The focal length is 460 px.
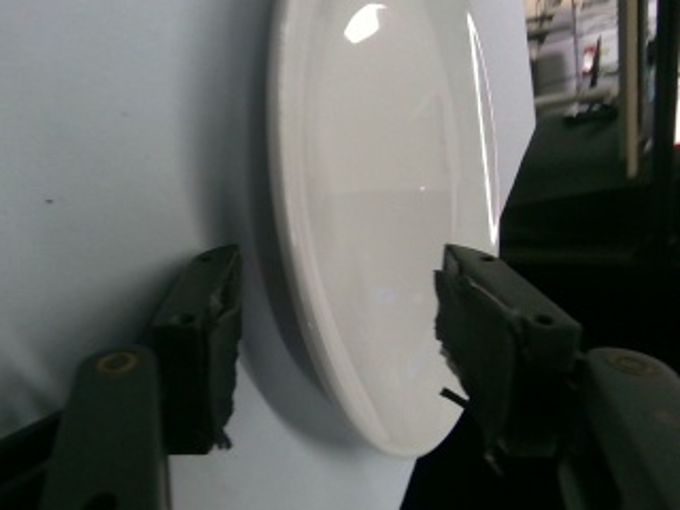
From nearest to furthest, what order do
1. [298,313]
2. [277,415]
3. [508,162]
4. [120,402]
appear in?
[120,402] < [298,313] < [277,415] < [508,162]

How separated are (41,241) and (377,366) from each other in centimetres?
12.3

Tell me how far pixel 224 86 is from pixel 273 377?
0.076m

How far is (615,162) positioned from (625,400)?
1.452 meters

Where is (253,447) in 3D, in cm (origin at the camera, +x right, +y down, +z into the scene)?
(-2.2, 4.9, 11.7)

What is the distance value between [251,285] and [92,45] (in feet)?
0.208

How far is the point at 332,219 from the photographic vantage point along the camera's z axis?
14.6 centimetres

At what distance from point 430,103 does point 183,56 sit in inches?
5.63

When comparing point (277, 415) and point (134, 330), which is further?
point (277, 415)

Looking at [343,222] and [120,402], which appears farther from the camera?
[343,222]

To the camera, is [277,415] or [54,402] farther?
[277,415]

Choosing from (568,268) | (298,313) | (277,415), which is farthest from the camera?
(568,268)

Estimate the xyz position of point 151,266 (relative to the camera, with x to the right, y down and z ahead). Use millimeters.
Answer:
(-38, 2, 91)

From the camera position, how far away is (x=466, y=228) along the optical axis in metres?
0.249

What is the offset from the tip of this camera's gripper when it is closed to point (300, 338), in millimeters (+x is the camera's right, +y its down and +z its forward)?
(-11, 18, 21)

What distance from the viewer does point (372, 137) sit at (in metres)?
0.170

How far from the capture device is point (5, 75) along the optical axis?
67 millimetres

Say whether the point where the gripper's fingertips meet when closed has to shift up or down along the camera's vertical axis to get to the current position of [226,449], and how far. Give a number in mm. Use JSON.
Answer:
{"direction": "down", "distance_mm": 40}

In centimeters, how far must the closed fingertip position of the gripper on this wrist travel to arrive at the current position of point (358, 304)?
4.8

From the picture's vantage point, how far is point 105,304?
8.2cm

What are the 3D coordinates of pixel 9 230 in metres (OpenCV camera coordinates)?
(-0.051, -0.004, 0.068)

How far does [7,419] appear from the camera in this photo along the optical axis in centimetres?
6.8

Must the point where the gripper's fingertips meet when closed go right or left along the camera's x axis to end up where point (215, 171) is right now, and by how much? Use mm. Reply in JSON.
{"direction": "left", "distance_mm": 28}

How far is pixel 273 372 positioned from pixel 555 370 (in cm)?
7.4

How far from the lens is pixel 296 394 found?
13.4 centimetres

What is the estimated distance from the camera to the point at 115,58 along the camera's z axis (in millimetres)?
83

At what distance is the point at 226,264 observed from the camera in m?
0.086
